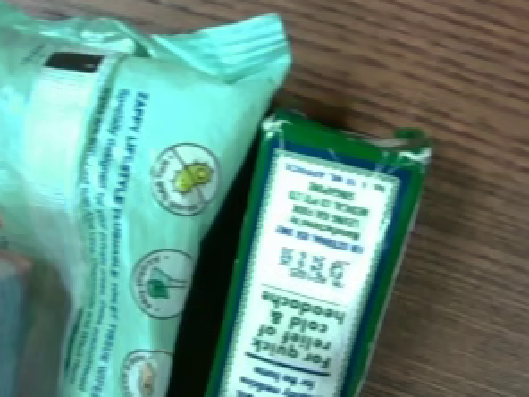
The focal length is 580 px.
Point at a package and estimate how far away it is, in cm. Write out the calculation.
Pixel: (338, 179)
Edge pixels: (223, 329), (368, 360)
Span in pixels = sqrt((368 - 223)**2 + (360 - 329)**2) = 148 px
Actual span ~ 2.9 cm
Depth = focal length * actual span / span in pixels = 580 * 2.9 / 148 = 11.4 cm
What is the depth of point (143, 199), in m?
0.102
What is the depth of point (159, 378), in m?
0.110
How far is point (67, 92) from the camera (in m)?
0.103
